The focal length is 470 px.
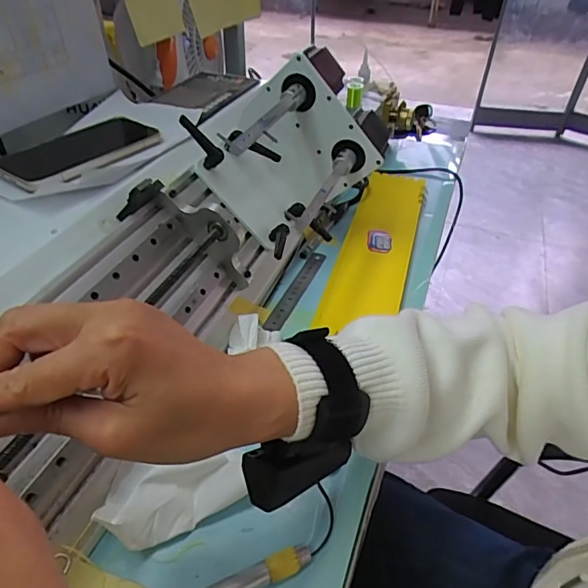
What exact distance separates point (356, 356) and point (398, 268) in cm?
29.8

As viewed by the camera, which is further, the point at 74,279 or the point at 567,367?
the point at 74,279

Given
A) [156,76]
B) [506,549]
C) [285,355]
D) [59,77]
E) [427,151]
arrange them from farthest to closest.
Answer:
1. [427,151]
2. [156,76]
3. [59,77]
4. [506,549]
5. [285,355]

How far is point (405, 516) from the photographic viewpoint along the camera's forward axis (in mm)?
522

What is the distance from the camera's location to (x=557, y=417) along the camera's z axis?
0.296 meters

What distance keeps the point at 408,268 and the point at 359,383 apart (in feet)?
1.015

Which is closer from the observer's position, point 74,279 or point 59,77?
point 74,279

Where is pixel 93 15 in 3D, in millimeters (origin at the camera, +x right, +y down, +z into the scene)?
(-243, -337, 565)

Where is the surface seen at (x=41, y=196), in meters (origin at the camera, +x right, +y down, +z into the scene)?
(-0.221, -0.085, 0.410)

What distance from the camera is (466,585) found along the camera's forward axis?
18.35 inches

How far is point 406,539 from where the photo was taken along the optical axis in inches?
19.70

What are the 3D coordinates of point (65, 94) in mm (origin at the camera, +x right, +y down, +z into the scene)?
(-275, -240, 563)

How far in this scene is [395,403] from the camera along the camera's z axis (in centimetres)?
27.2

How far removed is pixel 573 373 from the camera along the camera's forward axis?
0.934 feet

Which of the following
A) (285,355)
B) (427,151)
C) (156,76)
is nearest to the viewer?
(285,355)

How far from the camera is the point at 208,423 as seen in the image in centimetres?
21.3

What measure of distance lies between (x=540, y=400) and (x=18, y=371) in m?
0.291

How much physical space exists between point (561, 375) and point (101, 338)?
0.868 ft

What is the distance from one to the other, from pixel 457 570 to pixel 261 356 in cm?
37.7

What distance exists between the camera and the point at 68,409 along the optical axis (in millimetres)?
205

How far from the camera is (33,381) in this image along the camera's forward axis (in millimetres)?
190

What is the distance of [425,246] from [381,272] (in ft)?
0.292
